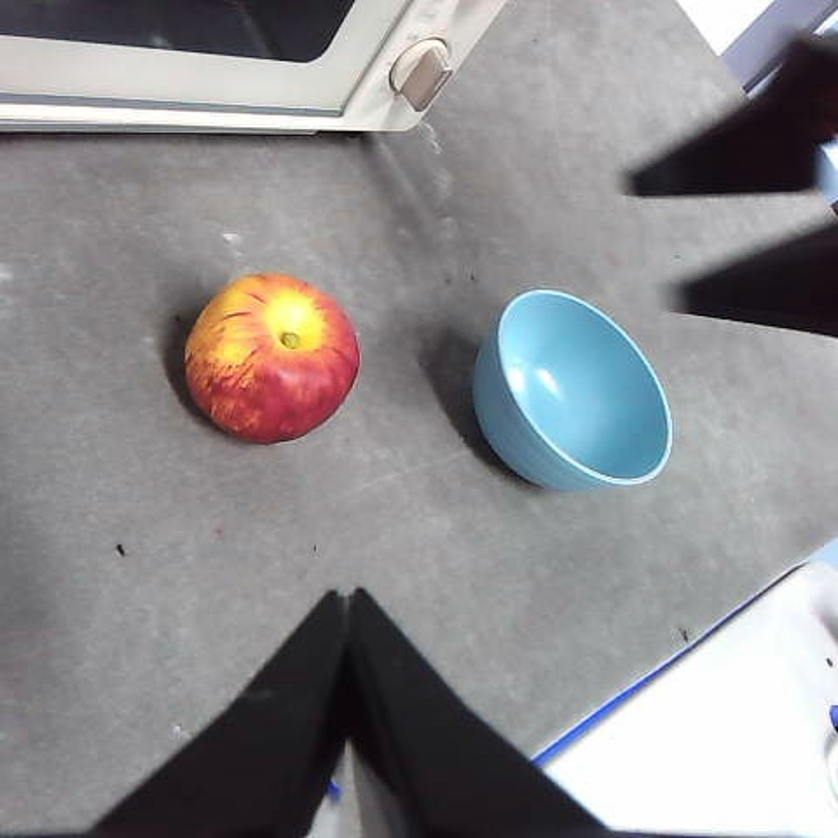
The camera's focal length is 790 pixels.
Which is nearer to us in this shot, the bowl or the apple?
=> The apple
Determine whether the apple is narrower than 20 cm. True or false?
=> True
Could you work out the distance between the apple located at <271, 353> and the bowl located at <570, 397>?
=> ~23.4 cm
